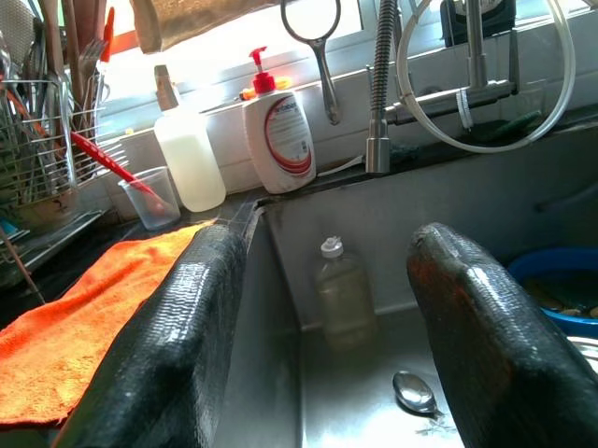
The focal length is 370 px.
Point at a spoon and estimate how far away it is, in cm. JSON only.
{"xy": [415, 392], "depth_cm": 43.9}
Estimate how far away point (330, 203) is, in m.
0.525
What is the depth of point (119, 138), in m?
0.545
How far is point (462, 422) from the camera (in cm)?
7.4
